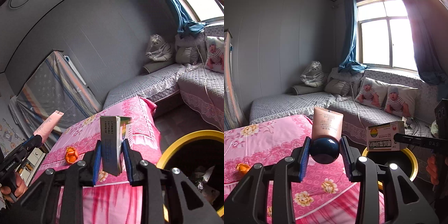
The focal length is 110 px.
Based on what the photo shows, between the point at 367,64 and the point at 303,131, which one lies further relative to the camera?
the point at 367,64

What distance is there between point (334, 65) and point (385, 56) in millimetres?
1243

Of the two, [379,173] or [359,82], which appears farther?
[359,82]

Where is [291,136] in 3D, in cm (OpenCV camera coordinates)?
(-20.4, 11.4, 45.1)

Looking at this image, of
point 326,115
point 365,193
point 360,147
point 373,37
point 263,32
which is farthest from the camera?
point 373,37

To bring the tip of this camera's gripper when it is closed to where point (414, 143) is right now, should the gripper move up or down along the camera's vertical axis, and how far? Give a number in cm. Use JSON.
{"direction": "down", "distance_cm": 2.5}

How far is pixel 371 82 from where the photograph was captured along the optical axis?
1.351 m

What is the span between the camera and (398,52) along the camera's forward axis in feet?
4.770

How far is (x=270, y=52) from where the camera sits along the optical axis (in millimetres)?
1385

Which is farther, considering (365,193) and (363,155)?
(363,155)

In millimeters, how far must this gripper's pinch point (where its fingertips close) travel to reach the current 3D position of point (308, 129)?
405

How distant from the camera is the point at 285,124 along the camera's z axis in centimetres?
54.2

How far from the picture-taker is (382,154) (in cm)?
47.3

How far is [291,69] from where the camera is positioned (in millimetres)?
1789

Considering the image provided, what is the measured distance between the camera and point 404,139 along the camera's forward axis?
17.9 cm

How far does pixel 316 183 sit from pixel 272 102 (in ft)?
4.612

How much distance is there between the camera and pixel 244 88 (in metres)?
1.259

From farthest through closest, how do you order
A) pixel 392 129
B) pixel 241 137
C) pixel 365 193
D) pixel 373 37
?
1. pixel 373 37
2. pixel 241 137
3. pixel 392 129
4. pixel 365 193

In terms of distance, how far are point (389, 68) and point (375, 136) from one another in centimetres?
184.6

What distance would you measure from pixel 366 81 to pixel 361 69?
18.03 inches

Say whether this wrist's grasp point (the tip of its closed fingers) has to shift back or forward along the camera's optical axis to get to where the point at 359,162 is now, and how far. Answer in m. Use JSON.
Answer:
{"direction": "back", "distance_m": 0.053}

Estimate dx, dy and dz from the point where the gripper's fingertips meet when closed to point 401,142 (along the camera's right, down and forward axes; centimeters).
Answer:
(15.0, 2.7, 5.4)

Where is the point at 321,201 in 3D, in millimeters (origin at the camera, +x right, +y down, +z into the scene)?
(-31, 228, 196)

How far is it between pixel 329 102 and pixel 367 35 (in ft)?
5.727

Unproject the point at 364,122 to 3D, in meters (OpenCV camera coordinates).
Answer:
(0.262, 0.095, 0.946)

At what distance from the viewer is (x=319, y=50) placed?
80.09 inches

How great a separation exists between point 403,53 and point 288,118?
2028mm
